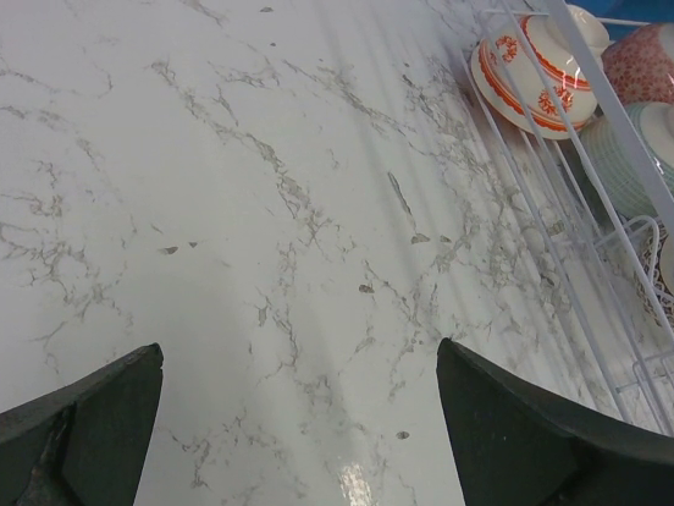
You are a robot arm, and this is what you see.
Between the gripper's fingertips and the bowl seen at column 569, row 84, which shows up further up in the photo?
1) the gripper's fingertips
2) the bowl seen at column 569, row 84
2
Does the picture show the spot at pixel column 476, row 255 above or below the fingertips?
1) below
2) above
2
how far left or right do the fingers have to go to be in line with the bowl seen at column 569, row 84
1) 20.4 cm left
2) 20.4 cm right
2
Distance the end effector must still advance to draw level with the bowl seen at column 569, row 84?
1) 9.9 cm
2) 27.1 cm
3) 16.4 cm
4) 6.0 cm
2
